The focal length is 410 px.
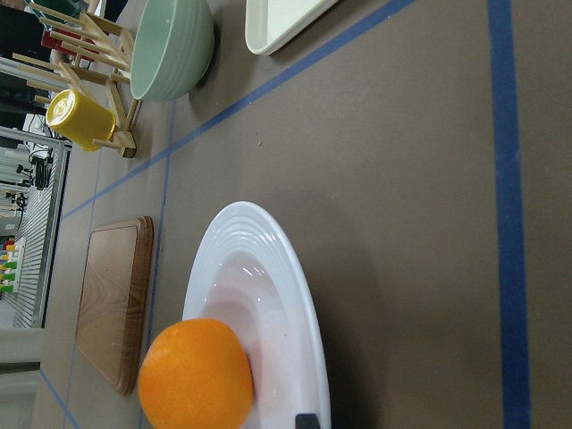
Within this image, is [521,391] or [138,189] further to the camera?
[138,189]

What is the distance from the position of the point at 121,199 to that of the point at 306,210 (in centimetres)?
47.5

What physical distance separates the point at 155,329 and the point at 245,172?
0.23 metres

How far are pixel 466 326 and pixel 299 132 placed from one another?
0.17 meters

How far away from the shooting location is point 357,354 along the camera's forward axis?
21.2 centimetres

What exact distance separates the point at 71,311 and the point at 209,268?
2.288 feet

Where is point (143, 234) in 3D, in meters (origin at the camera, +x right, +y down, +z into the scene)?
(-0.174, 0.026, 0.504)

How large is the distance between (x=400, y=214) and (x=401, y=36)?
99 millimetres

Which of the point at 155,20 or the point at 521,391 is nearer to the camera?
the point at 521,391

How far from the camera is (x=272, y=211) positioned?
0.987 ft

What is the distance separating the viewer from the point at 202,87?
0.45 metres

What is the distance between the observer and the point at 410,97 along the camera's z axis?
212 millimetres

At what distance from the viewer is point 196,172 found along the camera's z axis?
1.395 ft

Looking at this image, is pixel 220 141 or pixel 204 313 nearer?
pixel 204 313

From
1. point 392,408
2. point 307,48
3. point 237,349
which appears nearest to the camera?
point 392,408

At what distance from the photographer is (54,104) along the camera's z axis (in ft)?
1.98

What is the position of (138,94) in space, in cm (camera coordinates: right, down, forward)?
(-16.2, -13.0, 45.1)

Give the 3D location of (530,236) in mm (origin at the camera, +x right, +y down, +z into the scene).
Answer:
(92, 9, 156)

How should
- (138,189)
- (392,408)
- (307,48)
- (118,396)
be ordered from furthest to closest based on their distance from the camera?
(138,189) > (118,396) > (307,48) > (392,408)

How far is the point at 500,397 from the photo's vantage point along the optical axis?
0.15 m

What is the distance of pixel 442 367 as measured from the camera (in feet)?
0.57

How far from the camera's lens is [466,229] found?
177 mm

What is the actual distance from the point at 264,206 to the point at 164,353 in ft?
0.41
